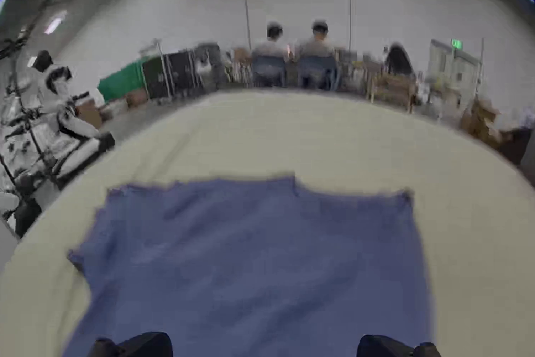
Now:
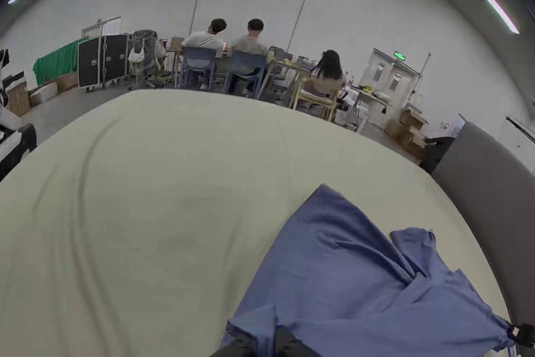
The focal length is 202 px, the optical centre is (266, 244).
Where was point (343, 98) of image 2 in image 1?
[416, 93]
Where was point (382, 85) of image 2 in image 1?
[448, 76]
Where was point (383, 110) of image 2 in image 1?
[457, 104]
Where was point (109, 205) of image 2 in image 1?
[241, 184]
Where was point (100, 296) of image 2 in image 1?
[252, 293]
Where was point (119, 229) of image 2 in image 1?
[263, 209]
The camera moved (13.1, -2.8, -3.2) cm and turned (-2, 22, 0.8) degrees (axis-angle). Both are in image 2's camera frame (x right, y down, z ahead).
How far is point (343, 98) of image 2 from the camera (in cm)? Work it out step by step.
Same point in image 1: (416, 93)
Lens distortion: too large to triangulate
Depth ≈ 332.6 cm
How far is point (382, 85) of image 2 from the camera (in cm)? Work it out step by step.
Same point in image 1: (448, 76)
Lens distortion: too large to triangulate
Depth ≈ 395.7 cm
